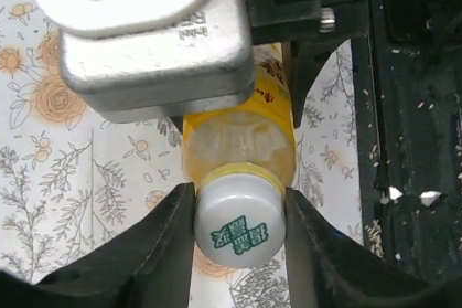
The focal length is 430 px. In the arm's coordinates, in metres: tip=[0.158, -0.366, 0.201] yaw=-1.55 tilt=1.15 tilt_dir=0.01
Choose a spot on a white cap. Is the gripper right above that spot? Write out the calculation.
White cap: at (239, 219)
Going straight down, the gripper lands at: (241, 197)
Error right in the image: about 0.000 m
Error up in the image: about -0.008 m
Image right, in the arm's axes = (cos(yaw), sin(yaw)) = (cos(-1.55), sin(-1.55)) = (0.021, -1.000)
Image up, in the arm's axes = (-sin(yaw), cos(yaw)) = (1.000, 0.021)
Move = error right * image right + error up * image up = 0.000 * (0.021, -1.000) + (-0.008) * (1.000, 0.021) = (-0.008, 0.000) m
Target = tip + move = (0.158, -0.366) + (-0.008, 0.000) = (0.150, -0.366) m
Distance to move = sqrt((-0.008)^2 + 0.000^2) = 0.008 m
Lined up (within 0.02 m)? 0.008 < 0.02, so yes
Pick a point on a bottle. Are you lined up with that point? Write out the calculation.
Bottle: at (237, 149)
Going straight down, the gripper lands at: (241, 197)
Error right in the image: about -0.002 m
Error up in the image: about 0.020 m
Image right, in the arm's axes = (cos(yaw), sin(yaw)) = (cos(-1.55), sin(-1.55)) = (0.021, -1.000)
Image up, in the arm's axes = (-sin(yaw), cos(yaw)) = (1.000, 0.021)
Move = error right * image right + error up * image up = -0.002 * (0.021, -1.000) + 0.020 * (1.000, 0.021) = (0.020, 0.002) m
Target = tip + move = (0.158, -0.366) + (0.020, 0.002) = (0.178, -0.364) m
Distance to move = sqrt(0.020^2 + 0.002^2) = 0.02010 m
Lined up (within 0.02 m)? 0.02010 >= 0.02, so no
